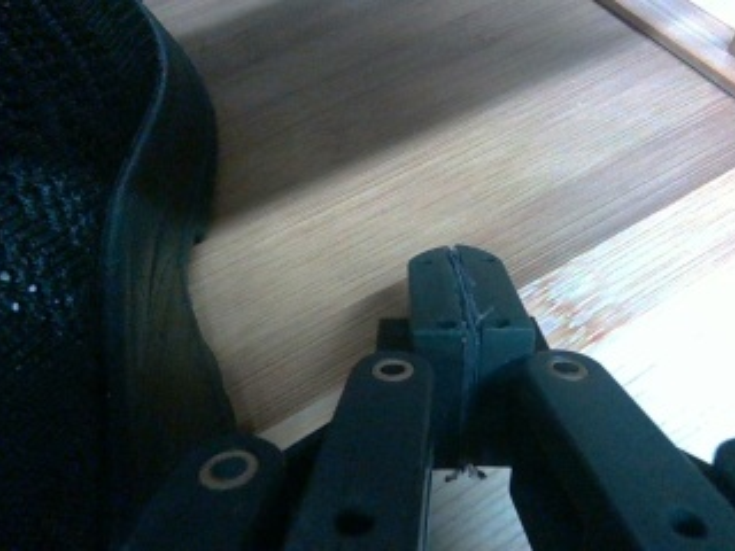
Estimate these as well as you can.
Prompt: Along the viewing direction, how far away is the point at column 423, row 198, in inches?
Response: The depth is 5.5 in.

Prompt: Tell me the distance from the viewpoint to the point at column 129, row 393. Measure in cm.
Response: 9.5 cm or so.

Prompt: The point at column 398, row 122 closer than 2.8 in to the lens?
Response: no

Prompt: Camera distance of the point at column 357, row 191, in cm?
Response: Depth: 14.4 cm.

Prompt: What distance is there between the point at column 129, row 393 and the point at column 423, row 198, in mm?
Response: Looks like 86 mm.

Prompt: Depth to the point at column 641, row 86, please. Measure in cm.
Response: It's 14.8 cm away.

